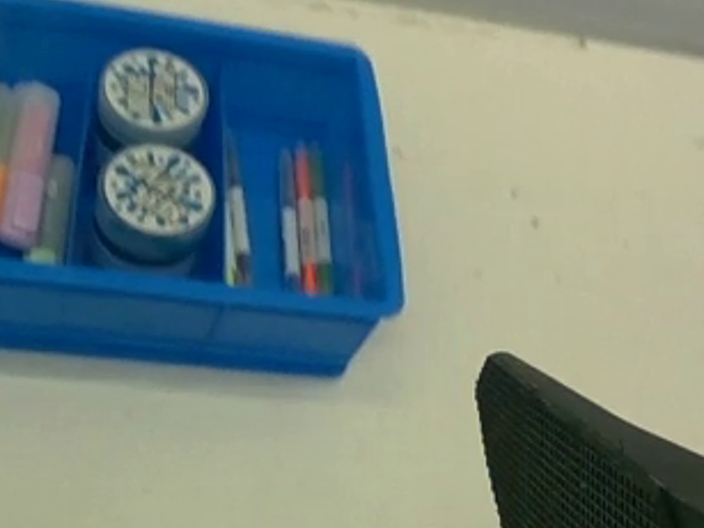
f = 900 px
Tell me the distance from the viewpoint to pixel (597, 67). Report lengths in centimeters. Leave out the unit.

77.6

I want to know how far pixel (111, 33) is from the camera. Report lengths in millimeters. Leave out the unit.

527

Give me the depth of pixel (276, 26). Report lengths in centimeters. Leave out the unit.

68.4

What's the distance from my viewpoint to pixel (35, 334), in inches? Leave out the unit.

18.3

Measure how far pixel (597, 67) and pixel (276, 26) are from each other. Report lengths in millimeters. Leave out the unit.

279

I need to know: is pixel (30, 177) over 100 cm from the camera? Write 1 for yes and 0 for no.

0

